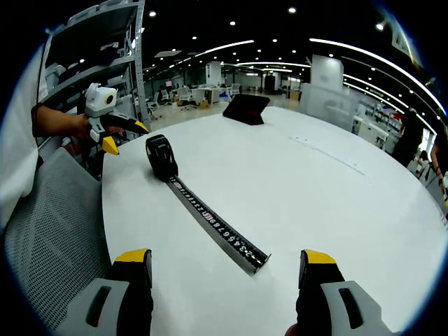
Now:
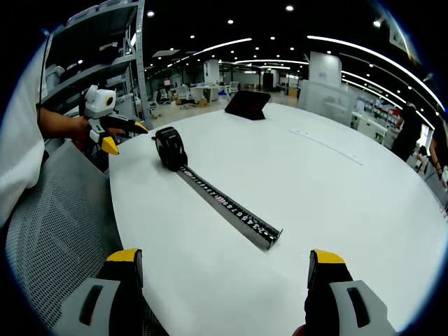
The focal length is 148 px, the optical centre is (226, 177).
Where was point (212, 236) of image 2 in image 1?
[197, 256]
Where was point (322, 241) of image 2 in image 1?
hidden
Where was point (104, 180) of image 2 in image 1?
[96, 188]
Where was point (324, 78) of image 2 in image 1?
[326, 82]
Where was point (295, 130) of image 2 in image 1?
[294, 137]
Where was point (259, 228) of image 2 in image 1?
[246, 251]
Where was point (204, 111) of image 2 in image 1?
[204, 113]
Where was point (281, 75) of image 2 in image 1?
[283, 78]
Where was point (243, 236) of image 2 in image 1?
[230, 257]
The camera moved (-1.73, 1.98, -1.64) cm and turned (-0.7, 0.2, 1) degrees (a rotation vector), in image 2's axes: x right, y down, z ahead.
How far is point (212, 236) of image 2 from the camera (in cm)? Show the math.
Same point in image 1: (197, 256)
Lens distortion: too large to triangulate
Depth: about 18.2 cm
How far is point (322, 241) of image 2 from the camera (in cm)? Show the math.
Same point in image 1: hidden, so can't triangulate
Depth: about 16.0 cm
